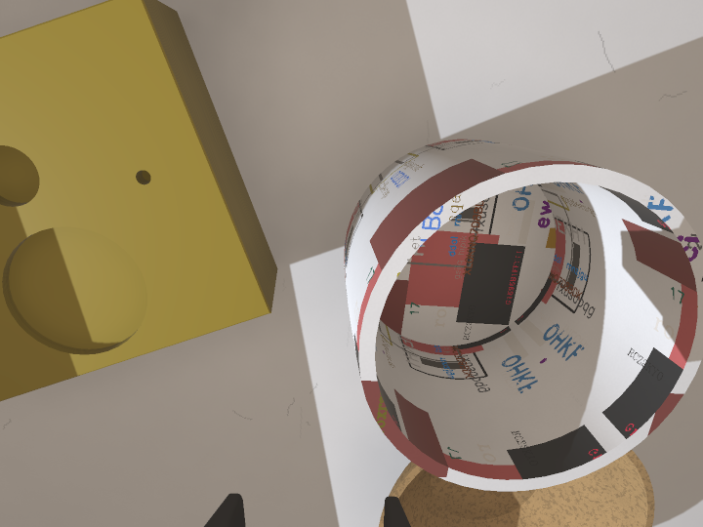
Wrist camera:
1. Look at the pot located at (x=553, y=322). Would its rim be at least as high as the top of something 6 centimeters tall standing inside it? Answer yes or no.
Yes.
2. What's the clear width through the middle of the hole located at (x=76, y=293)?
5 centimeters.
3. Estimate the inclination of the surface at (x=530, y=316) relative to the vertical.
4 deg.
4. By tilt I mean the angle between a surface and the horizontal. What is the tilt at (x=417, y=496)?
44 deg.
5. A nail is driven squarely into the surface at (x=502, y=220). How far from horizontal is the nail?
90 deg.
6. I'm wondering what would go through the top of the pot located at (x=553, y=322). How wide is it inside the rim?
10 centimeters.
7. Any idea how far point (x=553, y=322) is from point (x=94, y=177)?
19 centimeters.
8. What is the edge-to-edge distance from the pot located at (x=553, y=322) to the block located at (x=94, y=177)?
3 centimeters.
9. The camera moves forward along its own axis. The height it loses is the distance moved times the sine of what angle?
70 deg.
